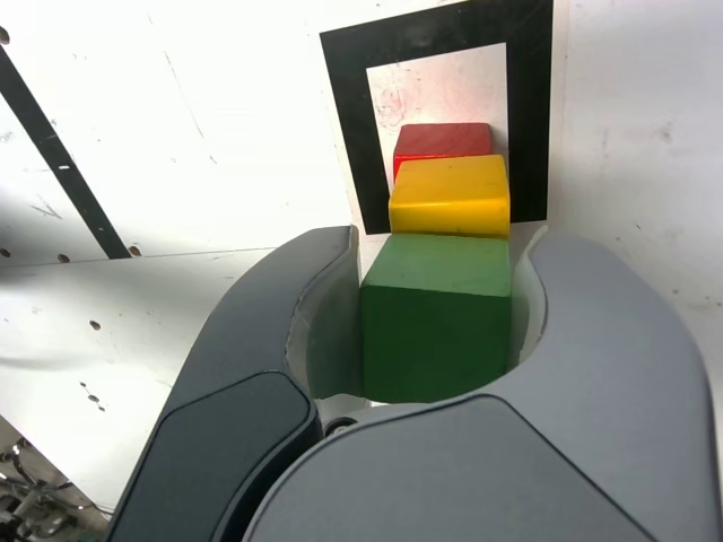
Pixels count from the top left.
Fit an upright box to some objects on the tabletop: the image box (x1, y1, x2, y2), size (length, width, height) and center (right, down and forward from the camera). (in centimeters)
yellow block: [389, 155, 509, 238], [3.8, 1.2, 8.5], [3.6, -4.2, 17.7] cm

